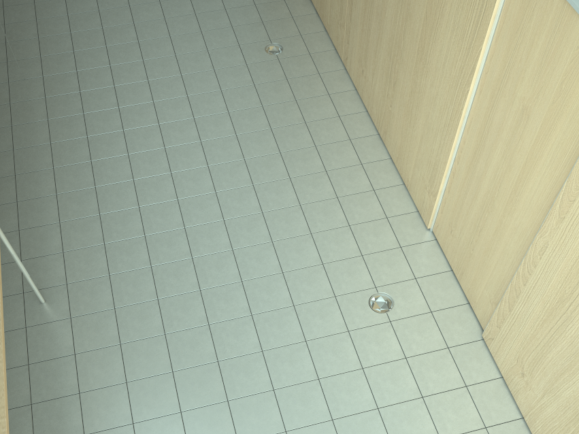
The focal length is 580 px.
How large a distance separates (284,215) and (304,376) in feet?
4.94

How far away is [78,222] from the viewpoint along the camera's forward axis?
16.0ft

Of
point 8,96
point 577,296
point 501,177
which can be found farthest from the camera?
point 8,96

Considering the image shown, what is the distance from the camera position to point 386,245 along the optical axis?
471 cm

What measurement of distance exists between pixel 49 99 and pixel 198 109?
55.5 inches

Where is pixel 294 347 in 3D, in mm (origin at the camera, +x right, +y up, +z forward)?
(34, -904, 4048)

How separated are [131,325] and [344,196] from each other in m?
2.07

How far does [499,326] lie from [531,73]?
1520 millimetres

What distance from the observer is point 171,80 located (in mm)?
6136

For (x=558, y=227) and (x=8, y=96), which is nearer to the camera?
(x=558, y=227)

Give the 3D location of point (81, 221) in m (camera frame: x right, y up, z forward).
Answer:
(-1.69, -0.04, 4.88)

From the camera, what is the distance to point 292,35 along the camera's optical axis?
6.65m

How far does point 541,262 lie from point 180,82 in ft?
13.1

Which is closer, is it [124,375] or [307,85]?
[124,375]

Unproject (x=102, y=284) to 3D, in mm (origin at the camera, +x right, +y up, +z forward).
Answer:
(-1425, -499, 4438)

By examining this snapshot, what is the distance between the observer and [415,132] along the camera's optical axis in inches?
190

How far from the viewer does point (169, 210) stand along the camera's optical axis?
4.97 meters

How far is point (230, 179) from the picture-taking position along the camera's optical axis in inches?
205

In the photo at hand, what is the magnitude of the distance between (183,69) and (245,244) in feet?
7.63

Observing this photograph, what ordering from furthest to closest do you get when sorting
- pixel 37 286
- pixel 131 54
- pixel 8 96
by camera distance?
pixel 131 54
pixel 8 96
pixel 37 286

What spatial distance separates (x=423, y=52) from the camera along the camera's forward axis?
4.52 meters

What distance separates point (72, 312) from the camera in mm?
4253
